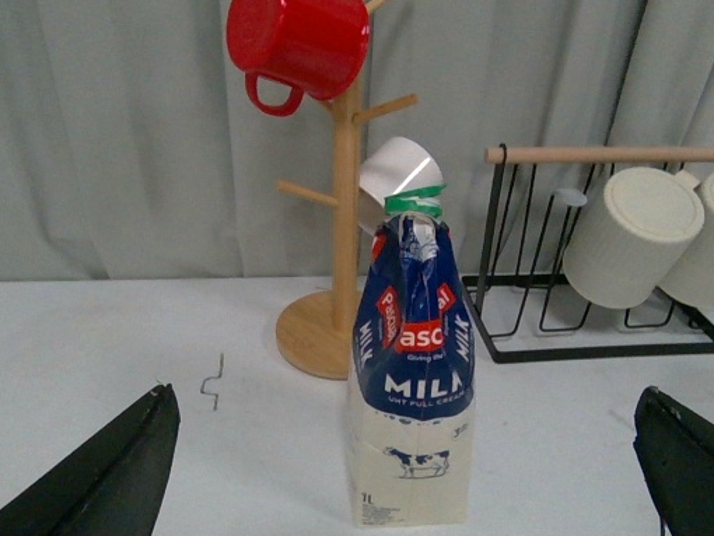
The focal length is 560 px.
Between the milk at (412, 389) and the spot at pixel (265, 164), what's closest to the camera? The milk at (412, 389)
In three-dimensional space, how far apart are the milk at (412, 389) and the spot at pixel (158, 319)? 13.9 inches
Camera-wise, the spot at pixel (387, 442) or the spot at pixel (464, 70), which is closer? The spot at pixel (387, 442)
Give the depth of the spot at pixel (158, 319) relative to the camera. 21.7 inches
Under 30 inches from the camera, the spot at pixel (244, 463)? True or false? True
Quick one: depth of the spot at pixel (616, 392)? 18.8 inches
